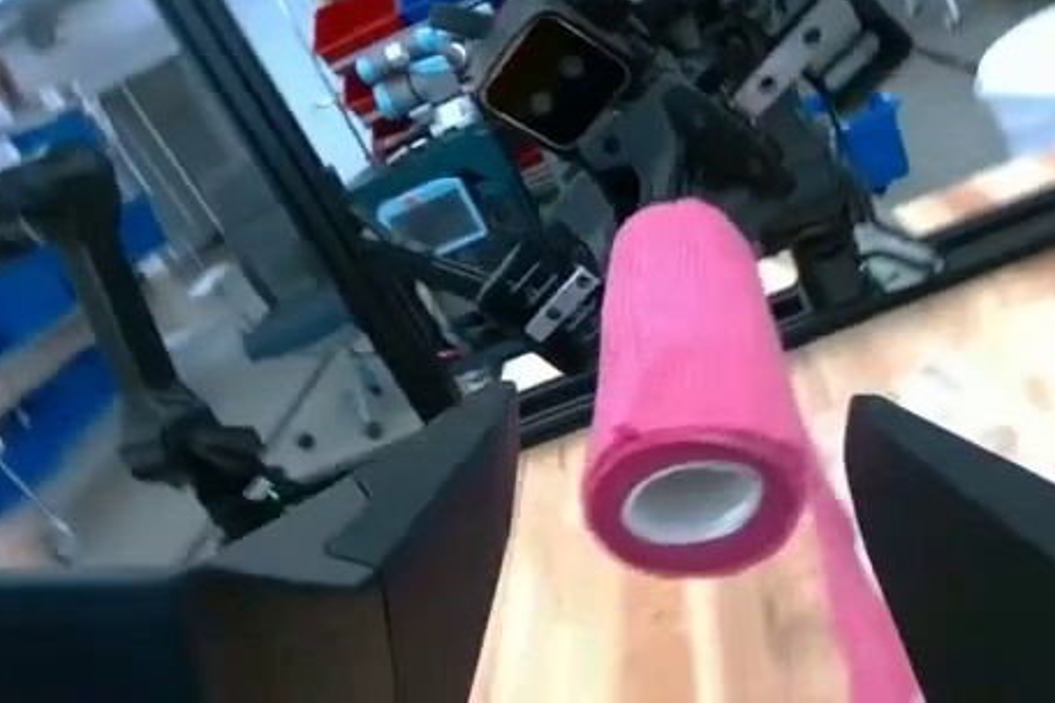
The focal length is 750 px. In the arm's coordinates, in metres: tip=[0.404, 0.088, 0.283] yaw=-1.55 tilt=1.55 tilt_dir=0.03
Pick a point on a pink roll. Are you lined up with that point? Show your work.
Pink roll: at (702, 482)
Where the gripper would land, going straight down: (703, 440)
Error right in the image ≈ -0.006 m
Error up in the image ≈ 0.010 m (as if seen from straight overhead; perspective puts the point's pixel below the landing spot)
Image right, in the arm's axes = (cos(yaw), sin(yaw)) = (cos(-1.55), sin(-1.55)) = (0.021, -1.000)
Image up, in the arm's axes = (-sin(yaw), cos(yaw)) = (1.000, 0.021)
Move = error right * image right + error up * image up = -0.006 * (0.021, -1.000) + 0.010 * (1.000, 0.021) = (0.010, 0.006) m
New position = tip + move = (0.404, 0.088) + (0.010, 0.006) = (0.414, 0.094) m
Distance to move = sqrt(0.010^2 + 0.006^2) = 0.012 m
Lined up (within 0.02 m)? 0.012 < 0.02, so yes
